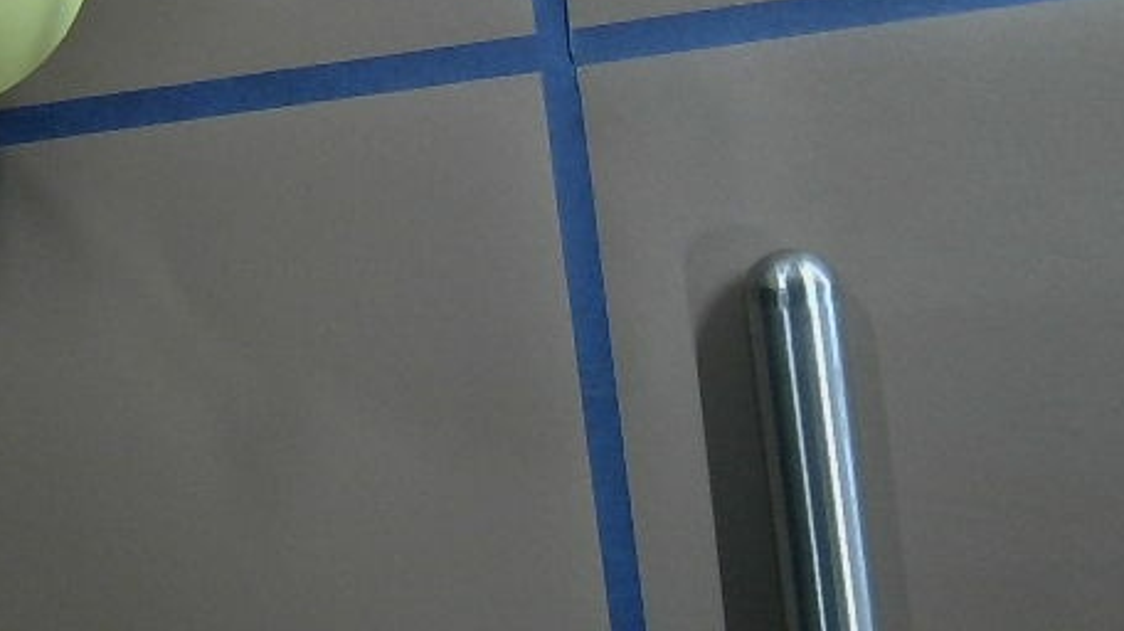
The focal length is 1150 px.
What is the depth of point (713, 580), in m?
0.314
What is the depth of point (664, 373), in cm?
31.0
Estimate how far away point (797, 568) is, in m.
0.300
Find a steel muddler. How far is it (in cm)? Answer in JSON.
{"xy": [824, 553], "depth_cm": 29.7}
